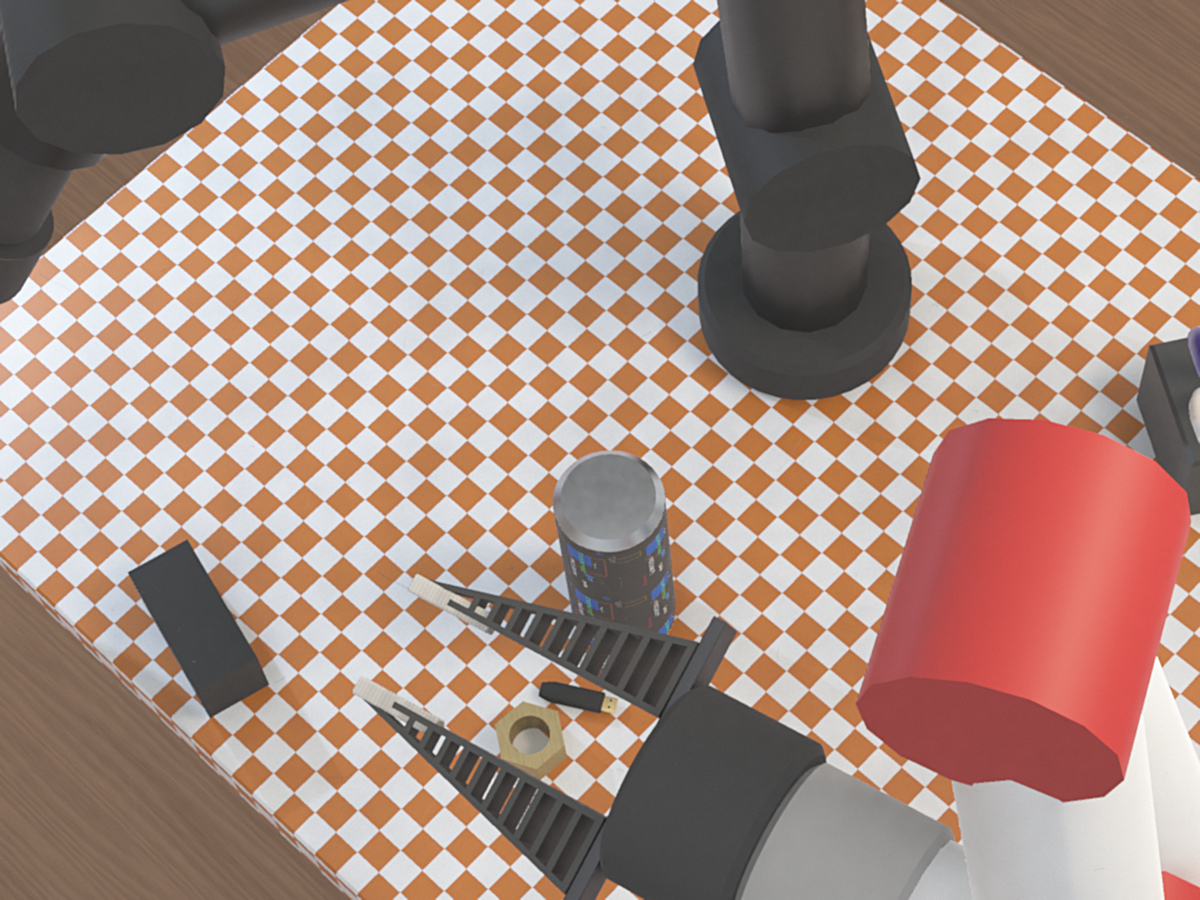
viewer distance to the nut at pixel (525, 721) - 4ft
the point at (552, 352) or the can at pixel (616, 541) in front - the can at pixel (616, 541)
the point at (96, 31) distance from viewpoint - 3ft
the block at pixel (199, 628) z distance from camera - 4ft
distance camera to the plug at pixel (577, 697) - 4ft
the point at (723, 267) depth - 5ft
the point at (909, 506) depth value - 5ft
